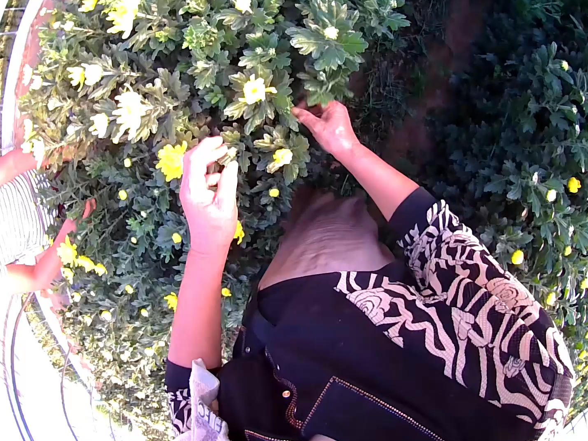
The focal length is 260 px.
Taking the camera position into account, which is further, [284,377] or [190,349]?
[190,349]

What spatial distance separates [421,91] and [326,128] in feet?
2.628

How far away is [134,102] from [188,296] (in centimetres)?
28.9

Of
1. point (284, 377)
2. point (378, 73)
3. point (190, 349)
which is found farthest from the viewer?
point (378, 73)

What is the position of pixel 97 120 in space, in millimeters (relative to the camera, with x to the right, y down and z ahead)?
(-333, -168, 310)

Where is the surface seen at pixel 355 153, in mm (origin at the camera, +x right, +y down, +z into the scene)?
(97, -106, 389)

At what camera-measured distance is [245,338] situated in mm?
335

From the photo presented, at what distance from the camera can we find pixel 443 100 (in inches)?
32.06

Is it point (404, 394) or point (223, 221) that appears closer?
point (404, 394)

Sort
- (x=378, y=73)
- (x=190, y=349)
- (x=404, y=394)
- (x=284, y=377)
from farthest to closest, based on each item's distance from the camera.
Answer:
(x=378, y=73) → (x=190, y=349) → (x=284, y=377) → (x=404, y=394)

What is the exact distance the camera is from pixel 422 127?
921mm

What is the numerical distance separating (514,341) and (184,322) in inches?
13.87

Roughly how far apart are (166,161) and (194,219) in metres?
0.168

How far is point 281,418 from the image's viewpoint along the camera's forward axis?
190 millimetres

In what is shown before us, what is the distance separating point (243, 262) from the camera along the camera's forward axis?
685 millimetres

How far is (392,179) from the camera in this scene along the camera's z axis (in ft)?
1.202

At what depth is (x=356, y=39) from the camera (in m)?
0.267

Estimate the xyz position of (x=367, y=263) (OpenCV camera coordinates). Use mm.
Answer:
(115, 68, 383)

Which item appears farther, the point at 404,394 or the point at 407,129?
the point at 407,129

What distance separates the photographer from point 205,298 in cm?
30.3

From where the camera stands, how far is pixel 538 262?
1.000ft

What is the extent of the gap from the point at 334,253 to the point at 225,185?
8.44 inches

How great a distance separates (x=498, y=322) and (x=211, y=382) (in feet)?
1.027
